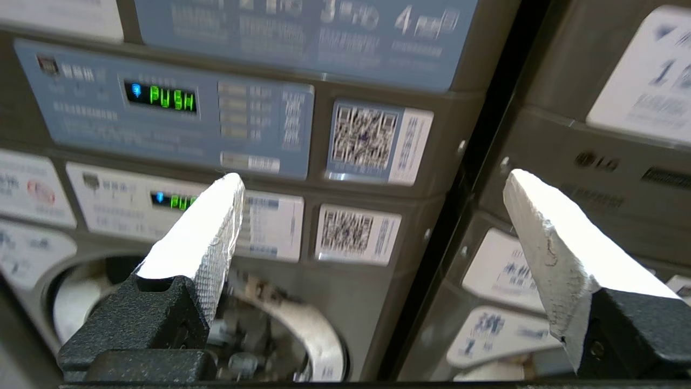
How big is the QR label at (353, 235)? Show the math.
Physical size ≈ 10.0 cm
Edge pixels: (318, 231), (395, 241)
Size in pixels = √((395 - 318)² + (241 - 231)²) = 78 px
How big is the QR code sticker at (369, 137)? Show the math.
Physical size ≈ 6.1 cm
Edge pixels: (334, 132), (392, 141)
Size in pixels = √((392 - 334)² + (141 - 132)²) = 59 px
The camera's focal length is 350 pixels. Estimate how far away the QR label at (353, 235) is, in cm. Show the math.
Depth = focal length · physical size / size in pixels = 350 · 10.0 / 78 = 44.9 cm
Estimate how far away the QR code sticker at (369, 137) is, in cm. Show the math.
Depth = focal length · physical size / size in pixels = 350 · 6.1 / 59 = 36.2 cm
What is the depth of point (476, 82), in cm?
33.6
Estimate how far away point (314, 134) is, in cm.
35.9
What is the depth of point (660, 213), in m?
0.355
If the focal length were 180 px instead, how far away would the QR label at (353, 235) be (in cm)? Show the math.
Depth = focal length · physical size / size in pixels = 180 · 10.0 / 78 = 23.1 cm
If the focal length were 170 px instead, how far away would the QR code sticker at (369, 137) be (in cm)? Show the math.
Depth = focal length · physical size / size in pixels = 170 · 6.1 / 59 = 17.6 cm
